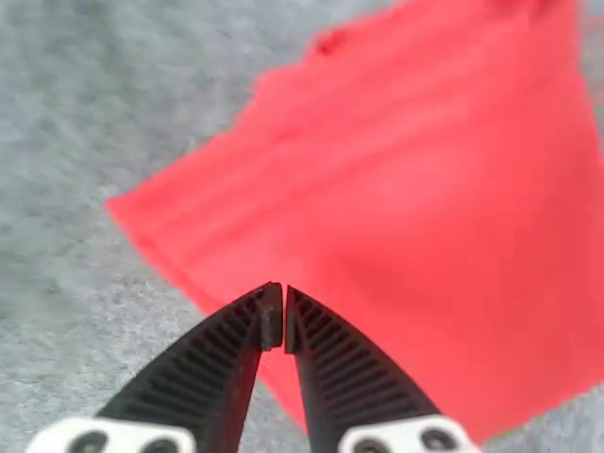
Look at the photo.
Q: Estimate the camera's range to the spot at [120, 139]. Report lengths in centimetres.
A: 15.4 cm
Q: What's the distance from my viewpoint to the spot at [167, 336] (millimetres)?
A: 190 mm
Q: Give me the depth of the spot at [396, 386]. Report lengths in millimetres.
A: 90 mm
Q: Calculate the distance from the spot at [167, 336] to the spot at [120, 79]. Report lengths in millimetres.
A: 109 mm
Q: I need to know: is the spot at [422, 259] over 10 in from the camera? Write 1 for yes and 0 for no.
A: 0
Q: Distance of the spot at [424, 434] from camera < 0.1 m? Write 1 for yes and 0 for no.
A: 1
